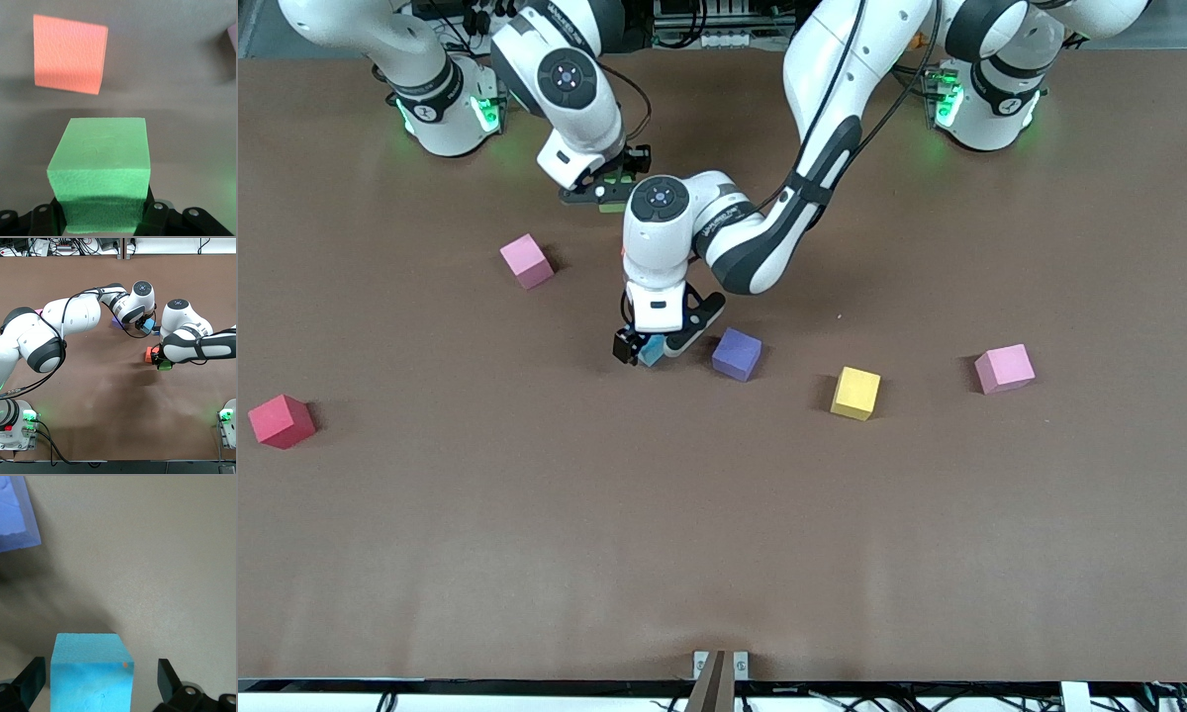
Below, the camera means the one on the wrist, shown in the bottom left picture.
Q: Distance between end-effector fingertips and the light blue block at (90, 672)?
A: I'd put it at 0.040 m.
